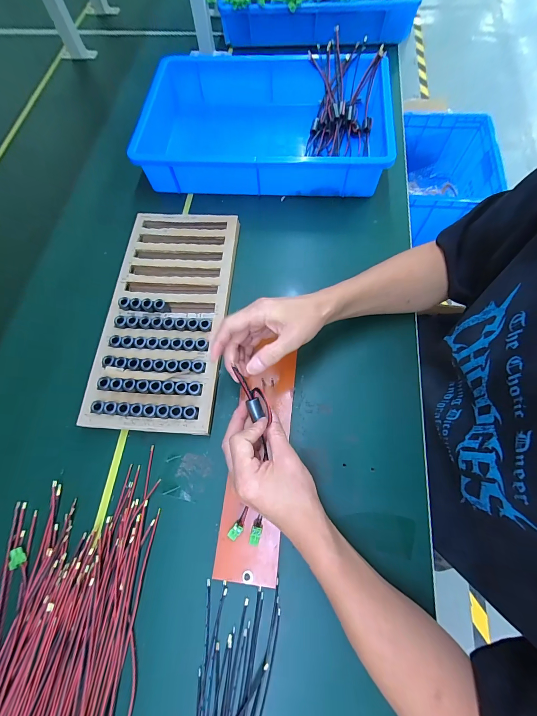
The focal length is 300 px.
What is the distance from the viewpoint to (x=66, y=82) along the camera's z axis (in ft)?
2.12

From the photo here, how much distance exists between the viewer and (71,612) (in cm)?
32.5

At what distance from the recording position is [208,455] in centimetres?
39.5

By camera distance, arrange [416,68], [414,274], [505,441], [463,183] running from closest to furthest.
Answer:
[505,441] → [414,274] → [463,183] → [416,68]

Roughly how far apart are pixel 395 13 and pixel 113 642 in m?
1.13

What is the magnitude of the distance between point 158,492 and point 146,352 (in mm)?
184

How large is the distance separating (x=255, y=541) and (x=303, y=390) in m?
0.19

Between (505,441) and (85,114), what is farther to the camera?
(85,114)

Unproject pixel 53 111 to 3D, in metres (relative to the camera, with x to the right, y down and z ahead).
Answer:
(-0.443, -0.508, 0.625)

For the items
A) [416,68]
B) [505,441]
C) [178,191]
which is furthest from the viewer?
[416,68]

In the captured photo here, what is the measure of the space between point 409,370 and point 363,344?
75 mm

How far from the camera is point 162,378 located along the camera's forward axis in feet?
1.33

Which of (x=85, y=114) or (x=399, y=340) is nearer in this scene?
(x=399, y=340)

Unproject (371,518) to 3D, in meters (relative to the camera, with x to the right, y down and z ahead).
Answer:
(0.121, 0.188, 0.356)

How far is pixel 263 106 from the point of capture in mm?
608

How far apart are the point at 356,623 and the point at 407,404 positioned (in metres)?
0.26

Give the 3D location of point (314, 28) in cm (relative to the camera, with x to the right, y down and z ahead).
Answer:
(9.5, -68.1, 62.7)

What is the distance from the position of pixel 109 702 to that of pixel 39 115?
94.6cm

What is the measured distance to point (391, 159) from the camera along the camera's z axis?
1.497 ft

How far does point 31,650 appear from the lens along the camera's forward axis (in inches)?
12.29

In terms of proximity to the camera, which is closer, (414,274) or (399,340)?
(414,274)

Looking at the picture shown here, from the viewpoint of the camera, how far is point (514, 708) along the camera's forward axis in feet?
0.73

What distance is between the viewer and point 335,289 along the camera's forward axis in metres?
0.38
